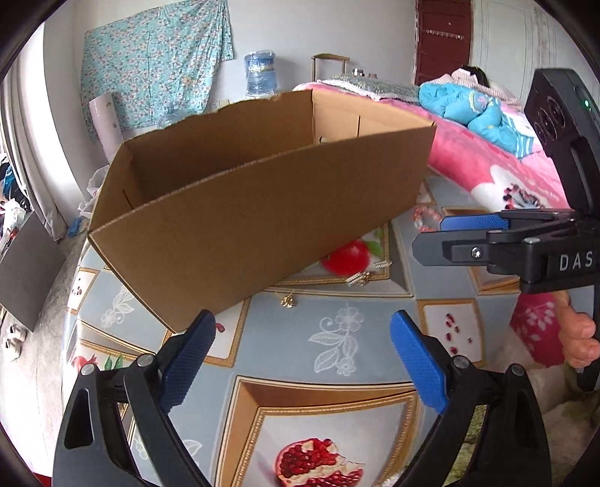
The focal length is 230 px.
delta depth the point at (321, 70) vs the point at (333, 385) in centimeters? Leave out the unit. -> 158.5
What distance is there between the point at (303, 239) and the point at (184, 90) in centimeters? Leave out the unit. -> 202.7
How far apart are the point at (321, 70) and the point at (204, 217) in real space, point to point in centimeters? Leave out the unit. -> 239.0
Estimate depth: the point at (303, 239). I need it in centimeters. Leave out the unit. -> 17.7
